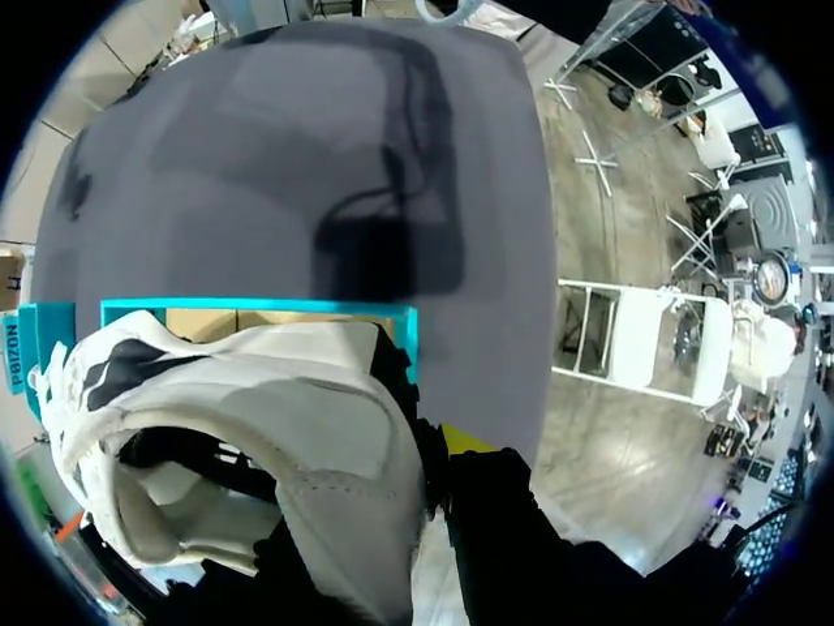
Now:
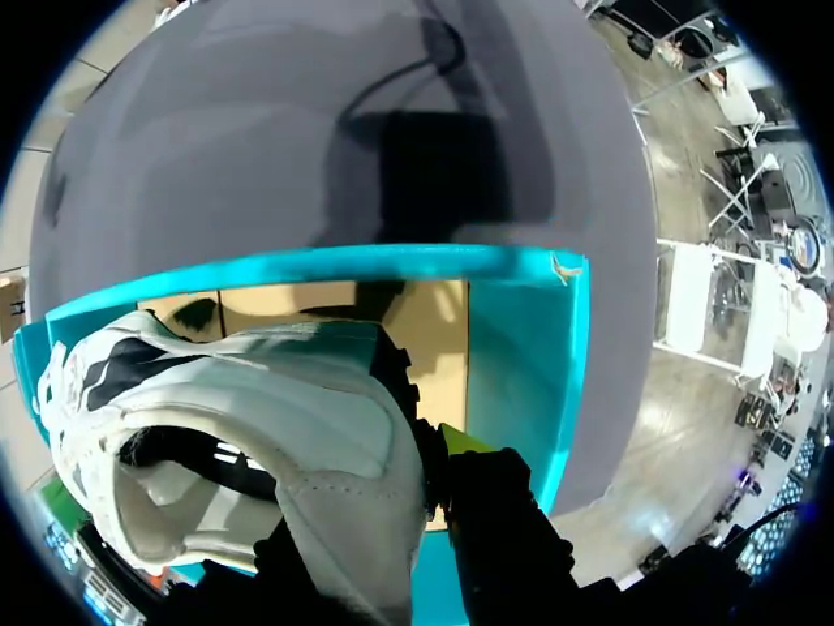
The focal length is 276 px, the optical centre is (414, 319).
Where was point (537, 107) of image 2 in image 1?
[463, 205]
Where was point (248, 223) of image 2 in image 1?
[262, 274]
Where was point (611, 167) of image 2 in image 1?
[519, 247]
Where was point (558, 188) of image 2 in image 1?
[467, 267]
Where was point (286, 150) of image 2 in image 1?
[290, 228]
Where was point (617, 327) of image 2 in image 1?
[512, 365]
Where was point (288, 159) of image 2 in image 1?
[292, 236]
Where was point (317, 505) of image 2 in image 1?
on the gripper
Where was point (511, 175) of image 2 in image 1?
[433, 259]
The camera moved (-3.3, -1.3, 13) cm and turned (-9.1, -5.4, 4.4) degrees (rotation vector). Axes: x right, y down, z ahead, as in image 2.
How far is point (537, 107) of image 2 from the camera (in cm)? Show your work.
Same point in image 1: (463, 205)
Lens distortion: too large to triangulate
Depth by eye ≈ 18.6 cm
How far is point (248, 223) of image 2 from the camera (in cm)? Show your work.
Same point in image 1: (262, 274)
Lens distortion: too large to triangulate
Depth by eye ≈ 19.4 cm
